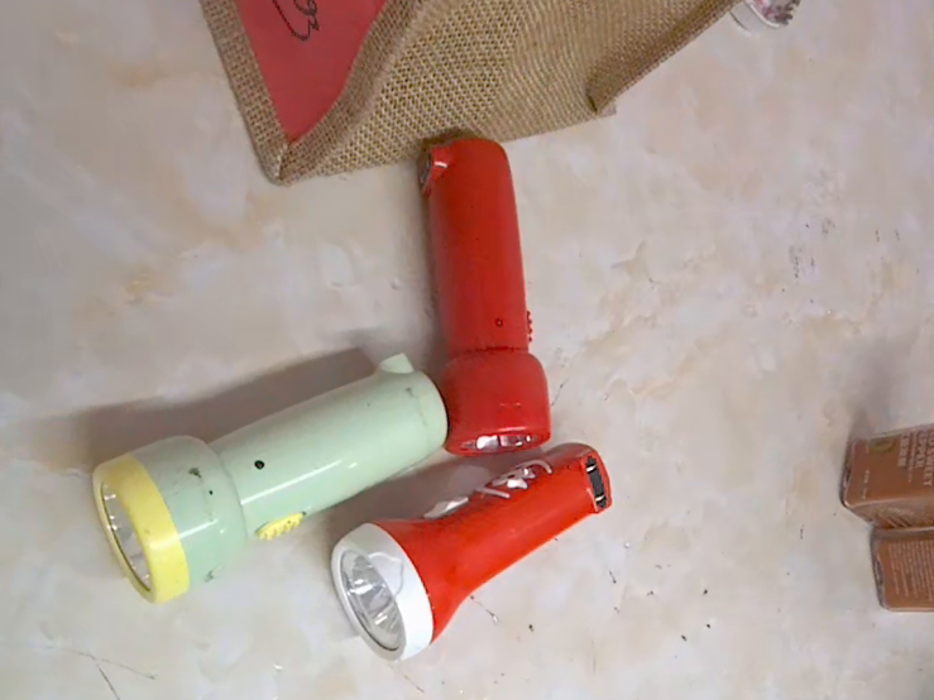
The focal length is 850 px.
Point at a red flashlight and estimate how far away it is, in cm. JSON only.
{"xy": [412, 567], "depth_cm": 29.4}
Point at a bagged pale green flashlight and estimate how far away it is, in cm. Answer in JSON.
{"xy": [194, 498], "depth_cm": 25.8}
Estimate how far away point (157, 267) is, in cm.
30.3
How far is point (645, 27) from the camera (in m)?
0.37
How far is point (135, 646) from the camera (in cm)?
28.4
